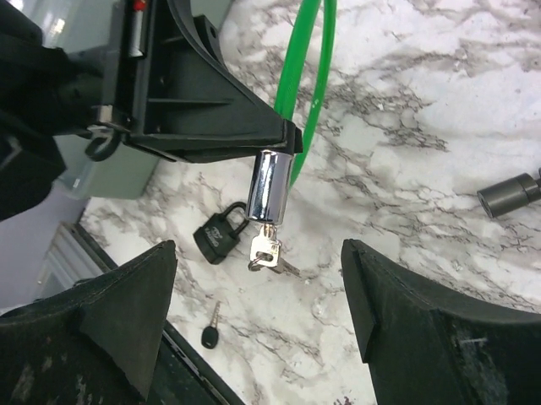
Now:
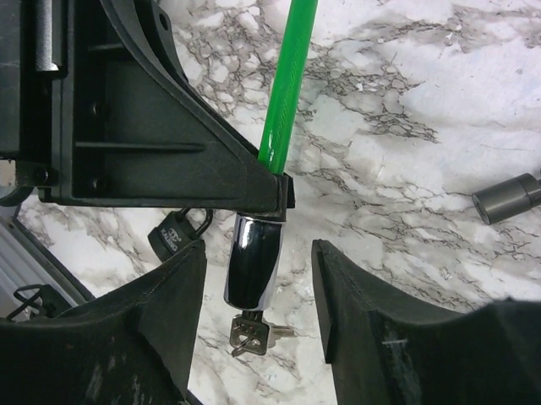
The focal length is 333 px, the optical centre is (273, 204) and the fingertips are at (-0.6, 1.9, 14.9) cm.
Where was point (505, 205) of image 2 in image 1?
[505, 200]
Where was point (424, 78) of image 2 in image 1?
[436, 98]
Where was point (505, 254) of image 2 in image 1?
[511, 247]
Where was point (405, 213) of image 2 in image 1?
[419, 213]
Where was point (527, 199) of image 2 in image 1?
[524, 194]
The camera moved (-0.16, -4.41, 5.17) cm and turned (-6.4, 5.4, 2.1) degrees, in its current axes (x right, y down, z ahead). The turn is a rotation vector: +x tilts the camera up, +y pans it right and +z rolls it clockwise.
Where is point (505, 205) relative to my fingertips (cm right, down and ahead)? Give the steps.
In image 1: (505, 200)
Lens distortion: small
Without the rotation = (505, 200) rotated by (6.4, -5.4, -2.1) degrees = (462, 156)
Disparity in y = 156 - 205 = -49 px
Pixels from centre = 156 - 204 = -48 px
Depth = (focal length × move down - pixels from centre × move ahead) / disparity = (333 × (-4.41) - (-48) × 5.17) / (-49) = (-1468.53 - (-248.16)) / (-49) = -1220.37 / (-49) = 24.9 cm
Right of the camera ≈ 17.6 cm
Down from the camera ≈ 0.0 cm
Offset = (right, down, depth) - fingertips = (17.6, 0.0, 24.9) - (-0.6, 1.9, 14.9) = (18.2, -1.9, 10.0) cm
Between the fingers? no
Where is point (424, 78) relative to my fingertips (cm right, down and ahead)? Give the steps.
In image 1: (436, 98)
Lens distortion: small
Without the rotation = (436, 98) rotated by (6.4, -5.4, -2.1) degrees = (400, 55)
Disparity in x = 400 - 424 = -24 px
Pixels from centre = 400 - 273 = 127 px
Depth = (focal length × move right - pixels from centre × move ahead) / disparity = (333 × (-0.16) - 127 × 5.17) / (-24) = (-53.28 - 656.59) / (-24) = -709.87 / (-24) = 29.6 cm
Right of the camera ≈ 13.7 cm
Down from the camera ≈ -11.5 cm
Offset = (right, down, depth) - fingertips = (13.7, -11.5, 29.6) - (-0.6, 1.9, 14.9) = (14.3, -13.4, 14.7) cm
Between the fingers? no
